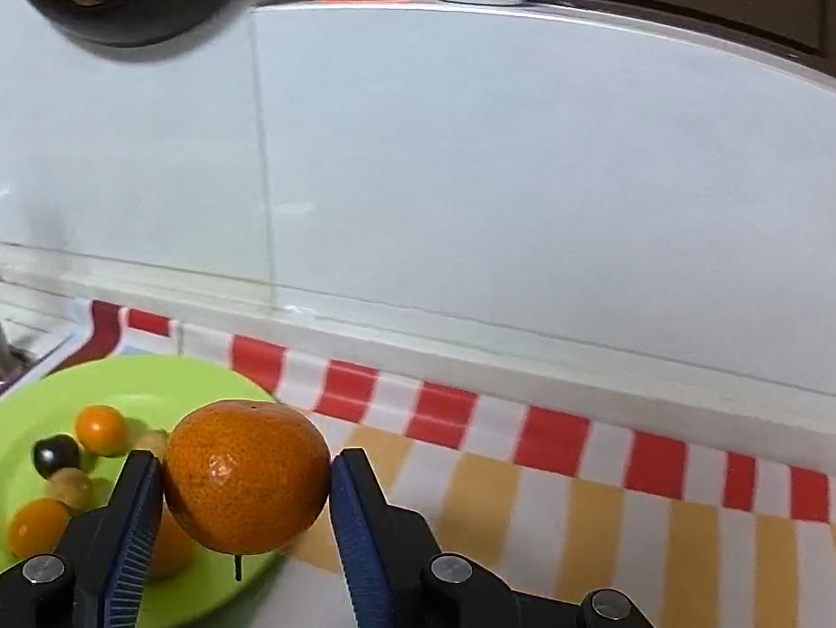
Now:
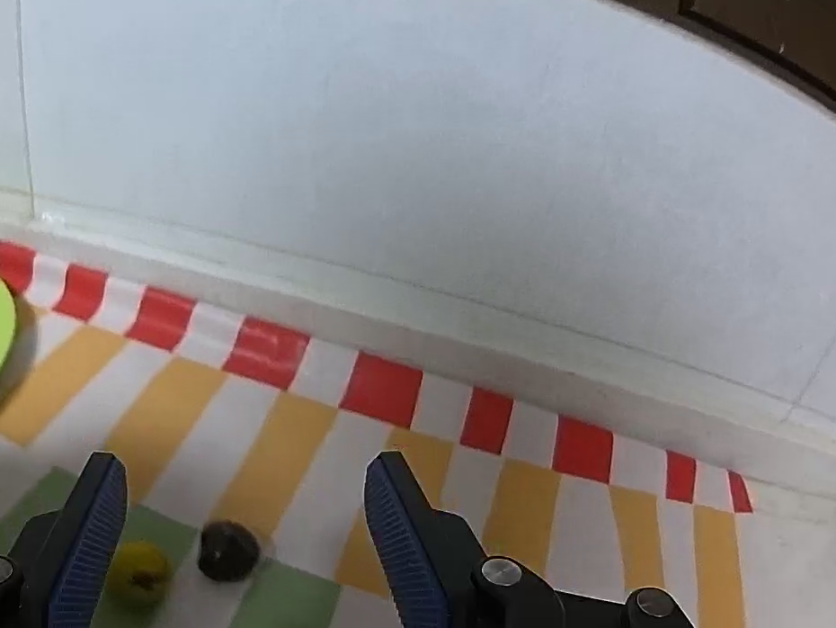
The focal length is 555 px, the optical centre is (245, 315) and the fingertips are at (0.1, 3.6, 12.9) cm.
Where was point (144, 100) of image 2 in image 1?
[419, 184]
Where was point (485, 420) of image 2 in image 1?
[721, 476]
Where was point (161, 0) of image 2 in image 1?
[438, 76]
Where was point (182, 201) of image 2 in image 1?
[456, 289]
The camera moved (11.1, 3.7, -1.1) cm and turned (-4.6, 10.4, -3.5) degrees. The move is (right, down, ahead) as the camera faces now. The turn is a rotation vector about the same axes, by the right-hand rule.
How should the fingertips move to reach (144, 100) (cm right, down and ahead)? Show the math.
Same point in image 1: (419, 184)
Lens distortion: too large to triangulate
Estimated depth ~ 31.1 cm
Right of the camera ~ -6.1 cm
Down from the camera ~ -12.9 cm
From the fingertips = (right, down, depth) - fingertips = (-6.1, -12.9, 31.1) - (0.1, 3.6, 12.9) = (-6.2, -16.5, 18.2) cm
Would closing now pinch that exact spot? no
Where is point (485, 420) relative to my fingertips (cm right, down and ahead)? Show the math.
Same point in image 1: (721, 476)
Lens distortion: too large to triangulate
Estimated depth ~ 29.7 cm
Right of the camera ~ 13.9 cm
Down from the camera ~ 6.1 cm
From the fingertips = (right, down, depth) - fingertips = (13.9, 6.1, 29.7) - (0.1, 3.6, 12.9) = (13.8, 2.5, 16.8) cm
Would closing now pinch that exact spot? no
